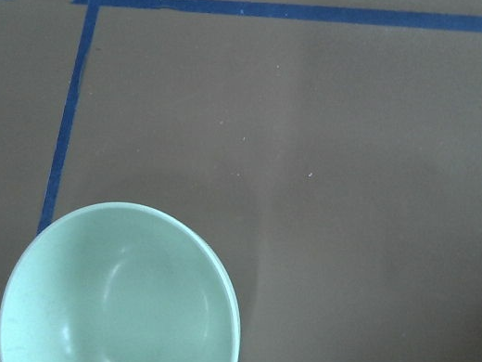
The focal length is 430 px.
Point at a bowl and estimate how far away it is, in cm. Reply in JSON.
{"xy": [120, 306], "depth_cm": 27.5}
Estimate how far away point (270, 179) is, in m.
0.268
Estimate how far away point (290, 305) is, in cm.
25.6
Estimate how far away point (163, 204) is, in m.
0.280
